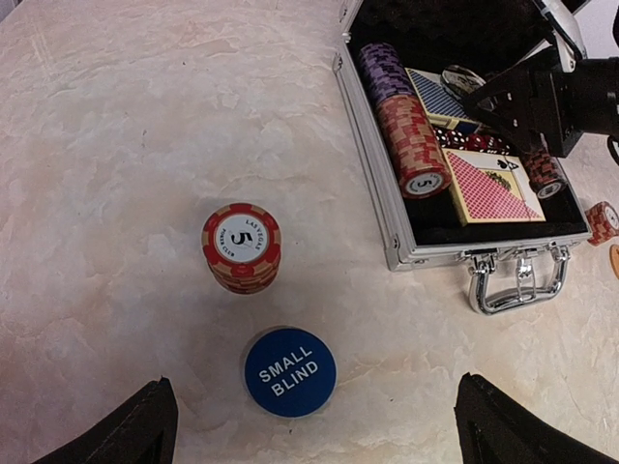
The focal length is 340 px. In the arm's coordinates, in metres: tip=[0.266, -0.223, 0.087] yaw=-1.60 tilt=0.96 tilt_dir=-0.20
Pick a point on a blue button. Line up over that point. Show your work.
Blue button: at (288, 362)
Going straight down, the gripper lands at: (279, 399)
Gap right in the image ≈ 0.005 m
Gap up in the image ≈ 0.020 m
Image right, in the arm's axes = (cos(yaw), sin(yaw)) = (cos(-1.60), sin(-1.60)) = (-0.029, -1.000)
Image up, in the arm's axes = (-sin(yaw), cos(yaw)) = (1.000, -0.029)
Move = gap right × image right + gap up × image up = 0.005 × (-0.029, -1.000) + 0.020 × (1.000, -0.029) = (0.020, -0.006) m
Goal = tip + move = (0.266, -0.223) + (0.020, -0.006) = (0.286, -0.229) m
Length of the move = √(0.020² + (-0.006)²) = 0.021 m
Already lined up (within 0.02 m)? 0.021 ≥ 0.02, so no
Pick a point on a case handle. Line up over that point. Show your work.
Case handle: at (527, 294)
Going straight down, the gripper lands at: (279, 399)
Gap right in the image ≈ 0.176 m
Gap up in the image ≈ 0.057 m
Image right, in the arm's axes = (cos(yaw), sin(yaw)) = (cos(-1.60), sin(-1.60)) = (-0.029, -1.000)
Image up, in the arm's axes = (-sin(yaw), cos(yaw)) = (1.000, -0.029)
Move = gap right × image right + gap up × image up = 0.176 × (-0.029, -1.000) + 0.057 × (1.000, -0.029) = (0.052, -0.178) m
Goal = tip + move = (0.266, -0.223) + (0.052, -0.178) = (0.318, -0.401) m
Length of the move = √(0.052² + (-0.178)²) = 0.185 m
Already lined up (within 0.02 m)? 0.185 ≥ 0.02, so no
